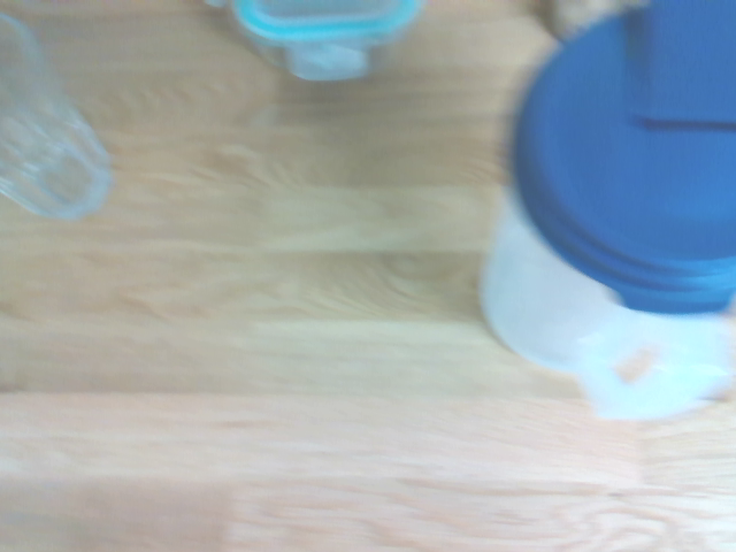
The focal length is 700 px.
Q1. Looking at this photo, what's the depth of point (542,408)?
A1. around 0.44 m

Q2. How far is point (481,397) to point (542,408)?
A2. around 0.04 m

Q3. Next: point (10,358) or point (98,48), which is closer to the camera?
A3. point (10,358)

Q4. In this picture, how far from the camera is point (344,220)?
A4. around 0.49 m

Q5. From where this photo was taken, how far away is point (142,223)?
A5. around 0.50 m

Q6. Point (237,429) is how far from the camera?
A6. around 0.44 m

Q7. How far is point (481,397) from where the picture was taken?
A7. around 0.44 m

